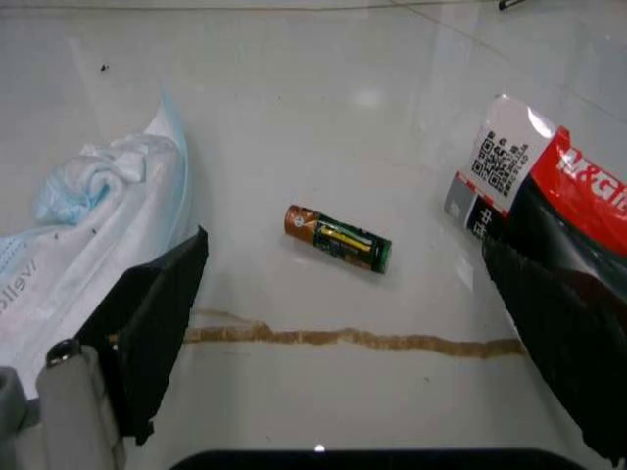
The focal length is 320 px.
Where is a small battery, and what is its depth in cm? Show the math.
Position in the image: (338, 238)
Edges: (285, 218), (387, 258)
Size in the image = √((387 - 285)² + (258 - 218)²) = 110 px
True size ≈ 4.2 cm
Depth = focal length × true size / size in the image = 320 × 4.2 / 110 = 12.2 cm
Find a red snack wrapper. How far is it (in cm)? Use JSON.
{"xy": [573, 201], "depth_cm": 9.0}
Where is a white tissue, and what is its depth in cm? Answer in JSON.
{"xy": [93, 220], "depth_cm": 12.7}
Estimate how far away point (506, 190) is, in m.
0.106
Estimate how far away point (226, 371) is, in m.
0.101
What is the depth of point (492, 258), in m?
0.110
